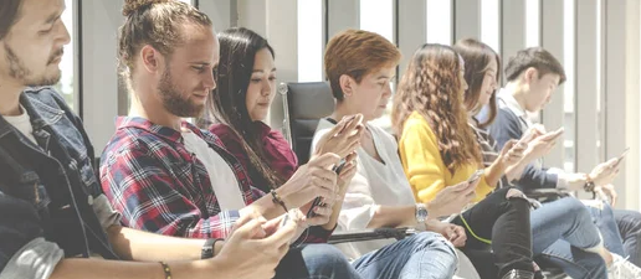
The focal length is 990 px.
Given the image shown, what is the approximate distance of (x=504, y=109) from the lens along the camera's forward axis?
498 centimetres

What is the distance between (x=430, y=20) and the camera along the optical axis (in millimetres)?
6357

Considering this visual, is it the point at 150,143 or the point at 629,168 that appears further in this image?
the point at 629,168

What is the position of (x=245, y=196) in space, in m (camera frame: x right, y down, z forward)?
(-0.19, 0.14, 2.46)

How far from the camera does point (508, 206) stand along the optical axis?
3.42 metres

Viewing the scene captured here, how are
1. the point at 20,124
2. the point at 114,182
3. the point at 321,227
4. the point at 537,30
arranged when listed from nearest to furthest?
the point at 20,124
the point at 114,182
the point at 321,227
the point at 537,30

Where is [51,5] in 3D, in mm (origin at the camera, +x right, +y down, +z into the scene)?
(-437, -218, 1599)

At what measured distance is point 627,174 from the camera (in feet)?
28.6

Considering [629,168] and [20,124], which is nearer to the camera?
[20,124]

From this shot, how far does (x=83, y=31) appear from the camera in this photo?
10.3ft

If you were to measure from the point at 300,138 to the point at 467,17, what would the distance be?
3522 mm

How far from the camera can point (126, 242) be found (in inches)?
73.6

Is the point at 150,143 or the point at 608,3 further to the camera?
the point at 608,3

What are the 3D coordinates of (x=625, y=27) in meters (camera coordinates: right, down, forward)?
(2.68, -0.98, 8.72)

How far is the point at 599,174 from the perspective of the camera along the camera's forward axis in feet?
16.8

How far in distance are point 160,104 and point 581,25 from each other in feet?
22.9

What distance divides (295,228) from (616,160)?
3.69m

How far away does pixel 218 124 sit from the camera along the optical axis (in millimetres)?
2682

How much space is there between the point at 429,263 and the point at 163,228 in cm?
83

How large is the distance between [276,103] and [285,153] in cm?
104

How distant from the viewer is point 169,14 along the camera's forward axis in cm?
219

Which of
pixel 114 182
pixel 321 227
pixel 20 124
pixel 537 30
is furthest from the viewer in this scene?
pixel 537 30

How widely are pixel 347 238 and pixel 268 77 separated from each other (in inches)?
20.3
